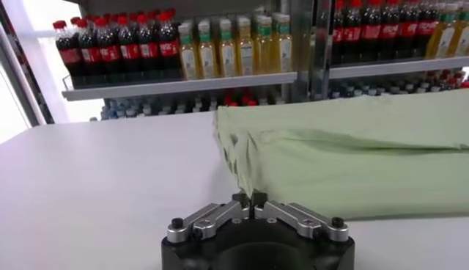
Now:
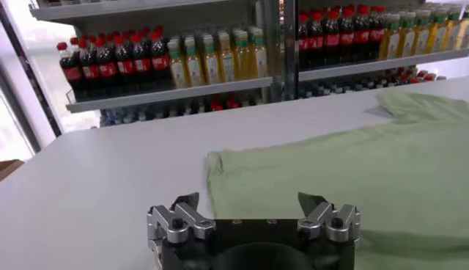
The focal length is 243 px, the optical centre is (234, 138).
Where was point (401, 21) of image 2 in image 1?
[458, 13]
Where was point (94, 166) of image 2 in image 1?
[49, 184]
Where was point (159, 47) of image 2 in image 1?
[168, 31]
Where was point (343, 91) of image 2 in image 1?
[377, 93]
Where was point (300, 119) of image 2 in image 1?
[348, 130]
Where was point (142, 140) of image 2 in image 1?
[126, 147]
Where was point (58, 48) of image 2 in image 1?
[55, 26]
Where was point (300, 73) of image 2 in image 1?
[330, 70]
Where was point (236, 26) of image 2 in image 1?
[258, 13]
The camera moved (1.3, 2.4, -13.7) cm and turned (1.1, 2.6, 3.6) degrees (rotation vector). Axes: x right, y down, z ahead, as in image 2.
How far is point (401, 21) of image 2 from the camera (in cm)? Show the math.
Same point in image 1: (458, 13)
Lens distortion: small
Without the rotation = (458, 13) rotated by (-1.1, -2.6, -3.6) degrees = (429, 11)
Parallax in x = 429 - 401 = 28 px
Pixels from centre = 429 - 234 = 195 px
Depth = (focal length · move right - pixels from centre · move ahead) / parallax = (243 · 1.3 - 195 · (-13.7)) / 28 = (315.9 - (-2671.5)) / 28 = 2987.4 / 28 = 106.7 cm
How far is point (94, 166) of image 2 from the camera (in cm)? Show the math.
Same point in image 1: (49, 184)
Lens distortion: small
Without the rotation = (49, 184) rotated by (-1.1, -2.6, -3.6) degrees = (34, 203)
Parallax in x = 34 - 94 = -60 px
Pixels from centre = 34 - 234 = -200 px
Depth = (focal length · move right - pixels from centre · move ahead) / parallax = (243 · 1.3 - (-200) · (-13.7)) / (-60) = (315.9 - 2740) / (-60) = -2424.1 / (-60) = 40.4 cm
